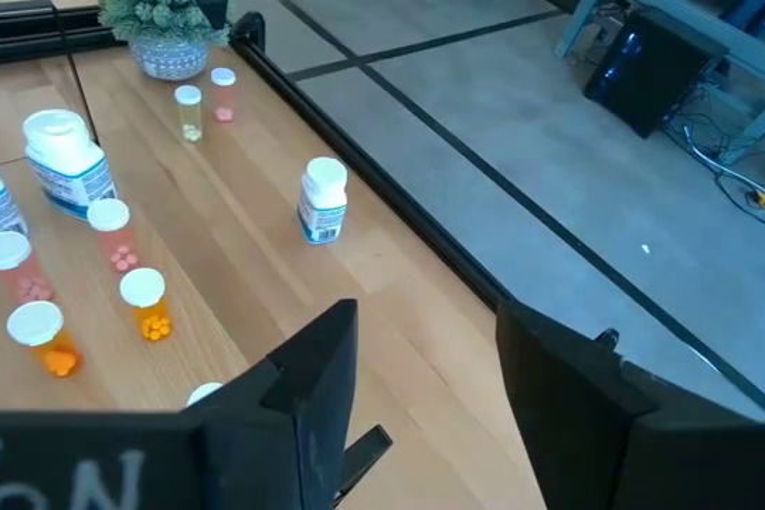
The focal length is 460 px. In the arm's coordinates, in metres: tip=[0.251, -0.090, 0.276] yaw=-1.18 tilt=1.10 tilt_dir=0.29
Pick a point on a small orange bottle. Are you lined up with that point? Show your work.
Small orange bottle: pixel (36, 330)
Spot straight below the gripper: below the picture
Gap right in the picture ≈ -0.187 m
Gap up in the picture ≈ 0.082 m
Picture right, in the arm's axes = (cos(yaw), sin(yaw)) = (cos(-1.18), sin(-1.18)) = (0.381, -0.925)
Picture up, in the arm's axes = (-sin(yaw), cos(yaw)) = (0.925, 0.381)
Move = gap right × picture right + gap up × picture up = -0.187 × (0.381, -0.925) + 0.082 × (0.925, 0.381) = (0.005, 0.204) m
New position = tip + move = (0.251, -0.090) + (0.005, 0.204) = (0.256, 0.114) m
Length of the move = √(0.005² + 0.204²) = 0.204 m
Lined up (within 0.02 m)? 0.204 ≥ 0.02, so no
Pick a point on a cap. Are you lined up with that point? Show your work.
Cap: pixel (4, 248)
Spot straight below the gripper: below the picture
Gap right in the picture ≈ -0.230 m
Gap up in the picture ≈ 0.137 m
Picture right, in the arm's axes = (cos(yaw), sin(yaw)) = (cos(-1.18), sin(-1.18)) = (0.381, -0.925)
Picture up, in the arm's axes = (-sin(yaw), cos(yaw)) = (0.925, 0.381)
Move = gap right × picture right + gap up × picture up = -0.230 × (0.381, -0.925) + 0.137 × (0.925, 0.381) = (0.039, 0.265) m
New position = tip + move = (0.251, -0.090) + (0.039, 0.265) = (0.290, 0.175) m
Length of the move = √(0.039² + 0.265²) = 0.268 m
Lined up (within 0.02 m)? 0.268 ≥ 0.02, so no
